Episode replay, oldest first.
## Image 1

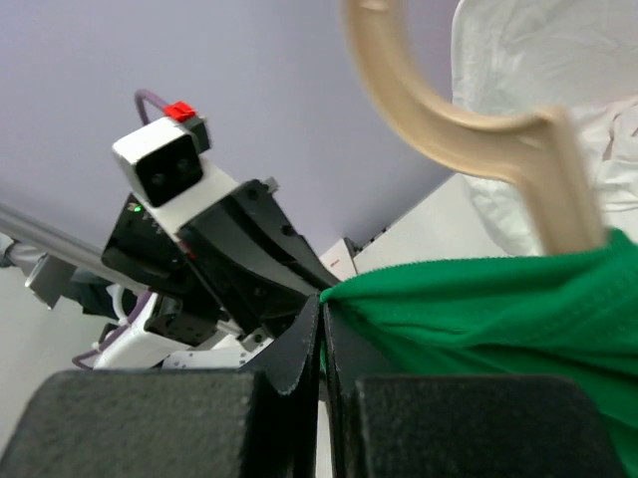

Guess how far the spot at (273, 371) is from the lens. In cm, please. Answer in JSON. {"value_cm": 7.8}
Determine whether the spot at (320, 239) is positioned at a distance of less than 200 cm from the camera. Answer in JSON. {"value": true}
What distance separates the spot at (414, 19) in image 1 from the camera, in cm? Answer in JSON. {"value_cm": 54.5}
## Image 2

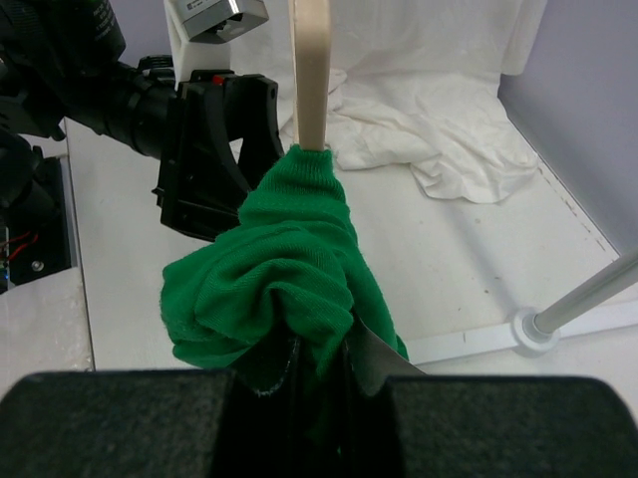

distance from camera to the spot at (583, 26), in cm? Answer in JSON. {"value_cm": 53.6}
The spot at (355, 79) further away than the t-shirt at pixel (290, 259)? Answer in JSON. {"value": true}
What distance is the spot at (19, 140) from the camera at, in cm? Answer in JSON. {"value_cm": 45.4}
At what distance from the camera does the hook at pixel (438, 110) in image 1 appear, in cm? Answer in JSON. {"value_cm": 10.6}
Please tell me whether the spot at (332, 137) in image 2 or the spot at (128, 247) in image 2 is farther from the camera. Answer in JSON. {"value": "spot at (332, 137) in image 2"}
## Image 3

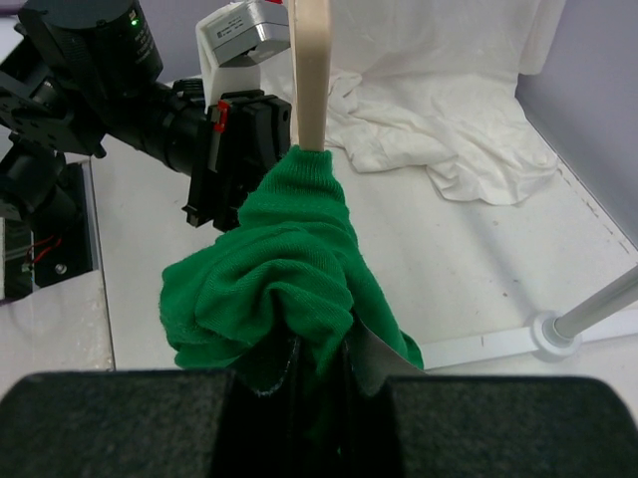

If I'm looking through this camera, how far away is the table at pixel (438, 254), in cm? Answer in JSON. {"value_cm": 53.8}
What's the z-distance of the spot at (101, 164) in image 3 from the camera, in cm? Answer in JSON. {"value_cm": 61.6}
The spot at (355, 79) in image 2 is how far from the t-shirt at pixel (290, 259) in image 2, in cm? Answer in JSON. {"value_cm": 64.4}
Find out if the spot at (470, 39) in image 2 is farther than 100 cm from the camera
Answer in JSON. {"value": false}
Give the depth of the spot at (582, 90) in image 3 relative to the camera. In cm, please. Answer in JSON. {"value_cm": 58.9}
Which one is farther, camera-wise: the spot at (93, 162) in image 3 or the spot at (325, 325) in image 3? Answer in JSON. {"value": "spot at (93, 162) in image 3"}
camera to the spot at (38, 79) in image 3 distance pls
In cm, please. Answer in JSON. {"value_cm": 28.1}
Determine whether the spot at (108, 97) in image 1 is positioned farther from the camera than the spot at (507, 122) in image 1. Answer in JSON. {"value": true}
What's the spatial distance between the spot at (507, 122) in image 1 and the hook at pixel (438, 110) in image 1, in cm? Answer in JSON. {"value_cm": 1.8}
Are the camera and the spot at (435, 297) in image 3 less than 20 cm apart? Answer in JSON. {"value": false}
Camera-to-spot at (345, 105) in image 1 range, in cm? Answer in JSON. {"value_cm": 60.7}
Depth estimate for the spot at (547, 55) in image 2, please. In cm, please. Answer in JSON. {"value_cm": 60.6}
